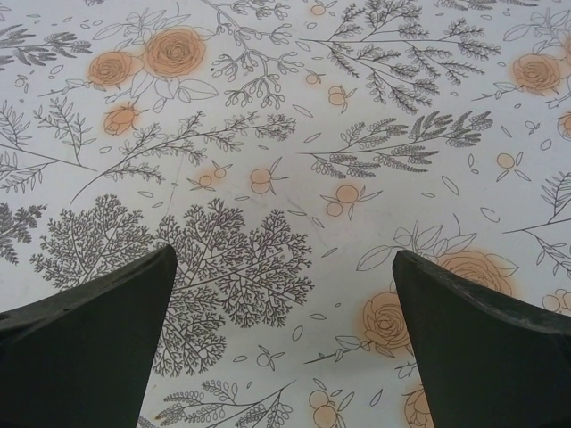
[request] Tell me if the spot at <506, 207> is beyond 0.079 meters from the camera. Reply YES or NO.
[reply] YES.
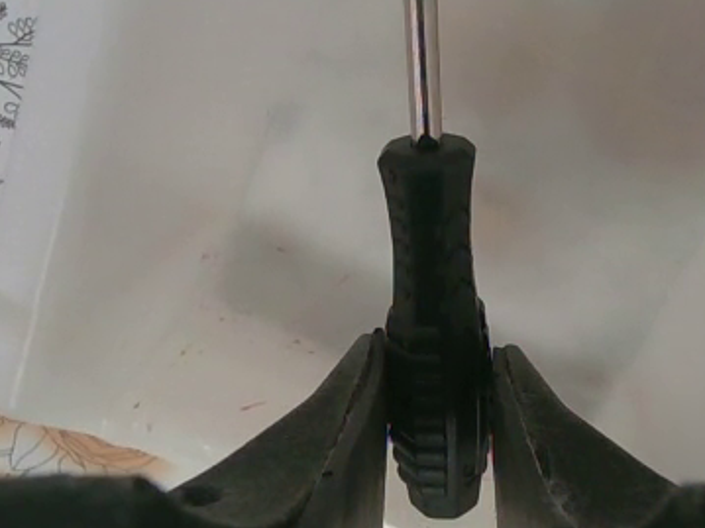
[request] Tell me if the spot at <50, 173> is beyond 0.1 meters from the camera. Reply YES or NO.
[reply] YES.
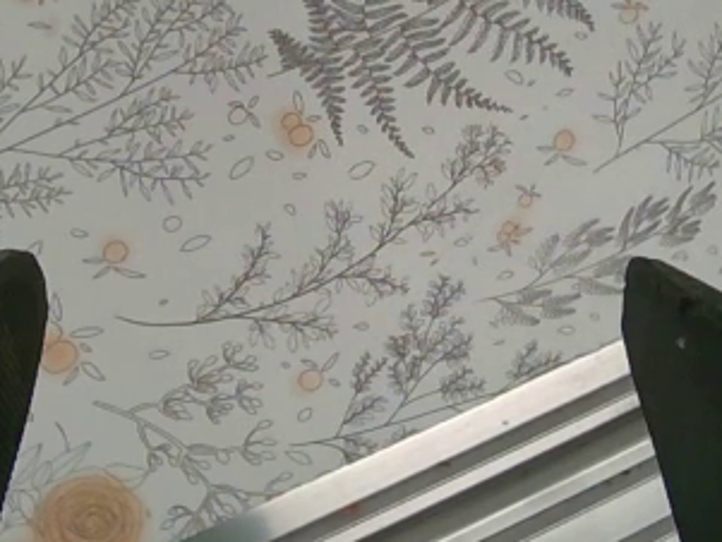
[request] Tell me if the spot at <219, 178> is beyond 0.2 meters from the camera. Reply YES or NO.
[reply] YES.
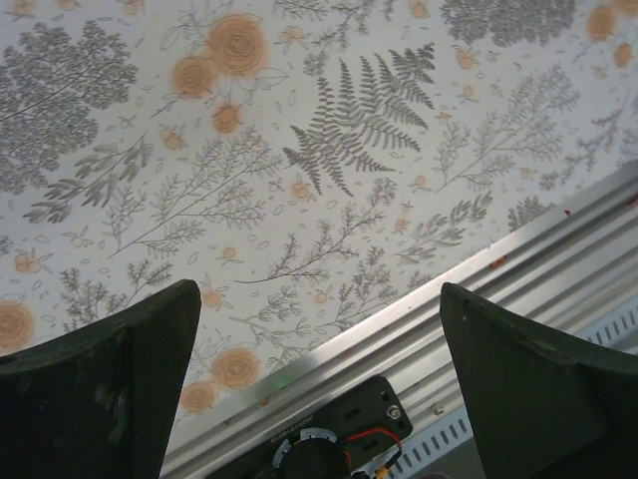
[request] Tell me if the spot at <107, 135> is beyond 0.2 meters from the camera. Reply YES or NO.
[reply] YES.
